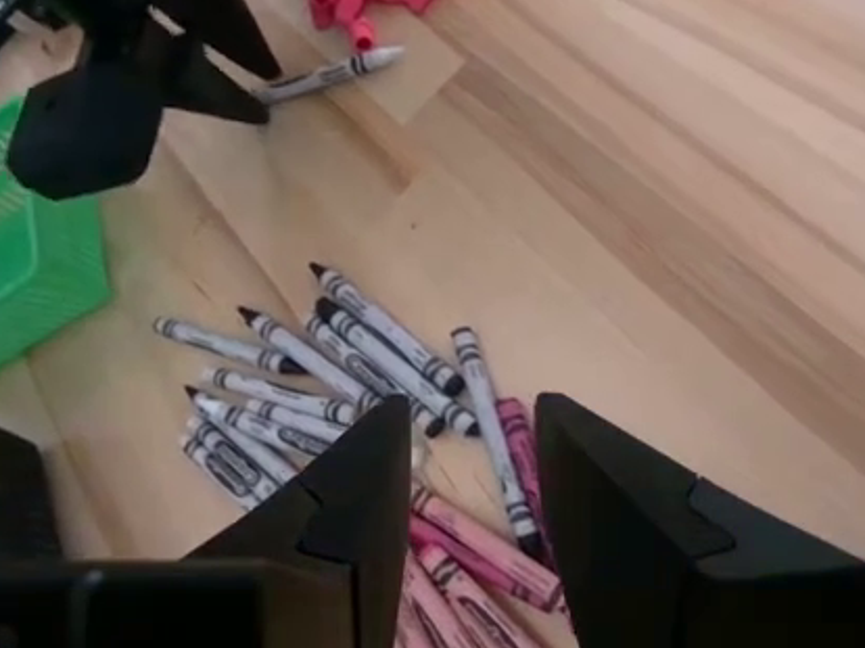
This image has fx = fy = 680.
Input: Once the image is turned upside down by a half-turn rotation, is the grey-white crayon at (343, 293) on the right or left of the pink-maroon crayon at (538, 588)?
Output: right
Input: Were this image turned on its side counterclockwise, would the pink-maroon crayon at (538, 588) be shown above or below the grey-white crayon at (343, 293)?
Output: above
